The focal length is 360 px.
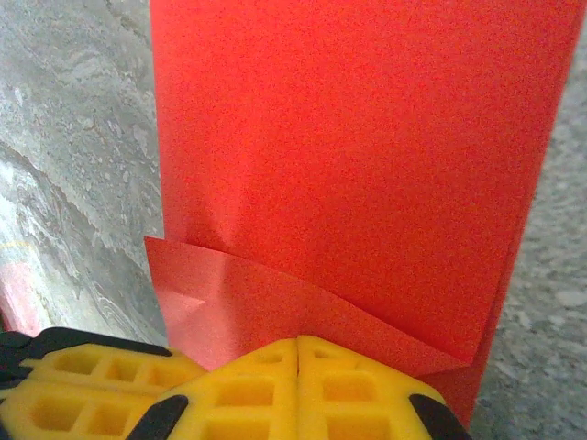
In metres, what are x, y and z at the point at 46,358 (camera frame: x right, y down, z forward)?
(-0.068, 0.038, 0.097)

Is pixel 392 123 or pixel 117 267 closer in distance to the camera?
pixel 392 123

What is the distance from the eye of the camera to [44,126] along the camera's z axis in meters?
0.178

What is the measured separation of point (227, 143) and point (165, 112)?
29mm

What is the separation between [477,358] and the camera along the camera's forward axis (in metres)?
0.065

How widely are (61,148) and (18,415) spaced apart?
132mm

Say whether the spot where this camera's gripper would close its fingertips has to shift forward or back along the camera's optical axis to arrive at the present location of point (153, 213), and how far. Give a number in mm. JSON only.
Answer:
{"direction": "forward", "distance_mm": 36}

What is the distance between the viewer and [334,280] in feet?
0.270

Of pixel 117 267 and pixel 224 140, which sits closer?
pixel 224 140

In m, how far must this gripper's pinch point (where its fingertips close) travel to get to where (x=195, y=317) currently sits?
0.044

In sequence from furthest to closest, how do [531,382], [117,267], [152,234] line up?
[117,267] → [152,234] → [531,382]

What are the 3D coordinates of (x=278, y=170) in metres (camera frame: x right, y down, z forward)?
(-0.004, -0.012, 0.085)

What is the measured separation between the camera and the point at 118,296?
0.169 meters

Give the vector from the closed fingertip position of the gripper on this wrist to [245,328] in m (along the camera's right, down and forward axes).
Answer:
(-0.016, -0.003, 0.012)

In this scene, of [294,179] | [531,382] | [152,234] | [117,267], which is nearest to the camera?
[531,382]

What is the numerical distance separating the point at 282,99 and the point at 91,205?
0.126m

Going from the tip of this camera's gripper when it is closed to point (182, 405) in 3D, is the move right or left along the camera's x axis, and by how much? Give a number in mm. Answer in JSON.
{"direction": "left", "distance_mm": 20}

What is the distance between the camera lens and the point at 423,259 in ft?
0.220

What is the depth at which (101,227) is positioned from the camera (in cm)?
16.3

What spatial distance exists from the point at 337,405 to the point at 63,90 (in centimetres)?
16.7

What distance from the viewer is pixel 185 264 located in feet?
0.378

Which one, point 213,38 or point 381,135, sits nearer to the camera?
point 381,135

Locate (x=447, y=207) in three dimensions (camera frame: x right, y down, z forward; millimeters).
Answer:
(27, -2, 62)

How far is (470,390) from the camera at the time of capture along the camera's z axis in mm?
68

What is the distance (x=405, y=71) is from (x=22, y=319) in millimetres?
411

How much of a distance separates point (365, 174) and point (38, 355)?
100 mm

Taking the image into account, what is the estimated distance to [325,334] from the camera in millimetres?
86
